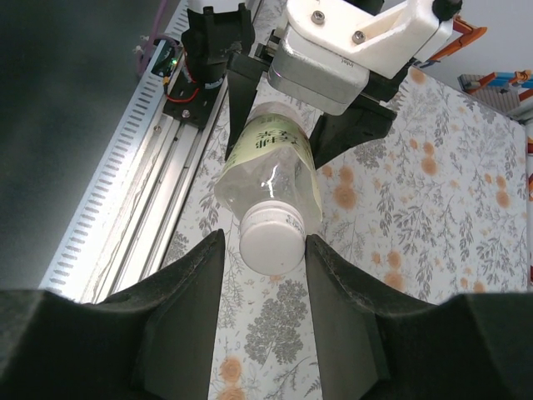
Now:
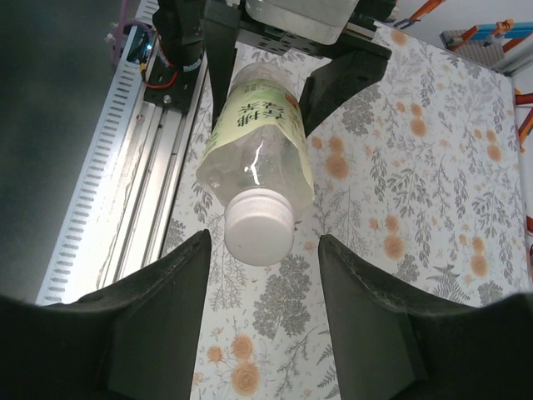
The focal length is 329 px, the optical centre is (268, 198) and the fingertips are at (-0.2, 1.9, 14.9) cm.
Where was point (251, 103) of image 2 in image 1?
[268, 131]
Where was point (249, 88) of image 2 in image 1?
[265, 120]
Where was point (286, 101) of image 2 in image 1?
[299, 133]
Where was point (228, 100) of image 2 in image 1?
[245, 129]
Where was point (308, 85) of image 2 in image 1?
[320, 123]
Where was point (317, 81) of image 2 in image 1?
[329, 123]
